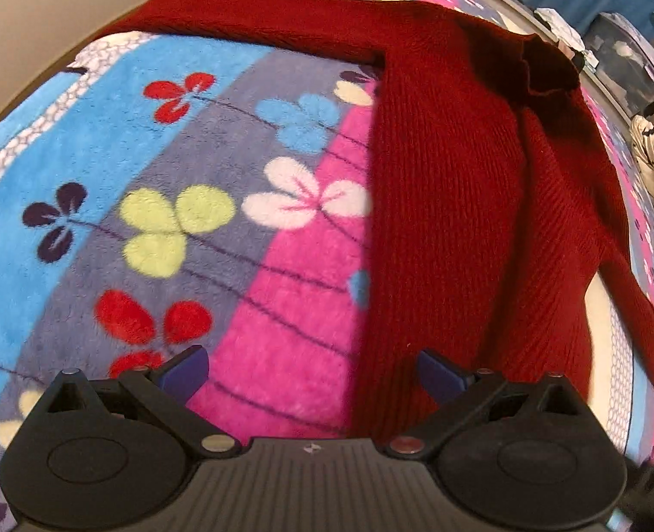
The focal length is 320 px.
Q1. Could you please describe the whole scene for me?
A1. A dark red ribbed knit sweater is spread out on a plush blanket with blue, grey and pink stripes and a colourful flower pattern. The black parts of a gripper are visible along the bottom edge. Some other items, including a clear plastic container, are partly visible in the upper right corner.

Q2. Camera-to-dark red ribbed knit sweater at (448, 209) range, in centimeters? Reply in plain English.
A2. The photo places the dark red ribbed knit sweater at (448, 209) at a depth of 22.1 cm.

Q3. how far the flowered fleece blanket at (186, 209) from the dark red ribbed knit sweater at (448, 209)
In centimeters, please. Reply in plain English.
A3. The distance separating the flowered fleece blanket at (186, 209) and the dark red ribbed knit sweater at (448, 209) is roughly 17.7 cm.

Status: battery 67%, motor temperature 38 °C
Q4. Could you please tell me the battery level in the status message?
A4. 67%

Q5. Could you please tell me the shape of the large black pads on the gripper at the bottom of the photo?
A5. Rounded, roughly circular

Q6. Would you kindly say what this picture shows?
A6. It shows a dark red knit garment lying on a colourful striped and floral blanket, seen from above a black gripper.

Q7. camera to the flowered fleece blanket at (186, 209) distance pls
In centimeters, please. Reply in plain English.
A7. Seen from the camera, the flowered fleece blanket at (186, 209) lies at a depth of 17.3 cm.

